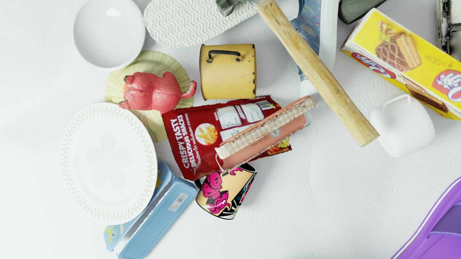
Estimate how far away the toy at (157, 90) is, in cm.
57.5
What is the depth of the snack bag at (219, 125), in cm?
57.5
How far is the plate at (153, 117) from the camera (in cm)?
64.5
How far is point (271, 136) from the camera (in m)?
0.501
